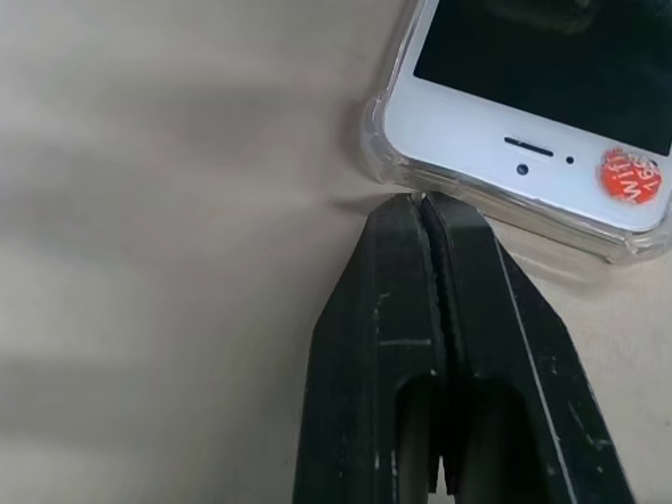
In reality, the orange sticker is 1.1 centimeters wide.
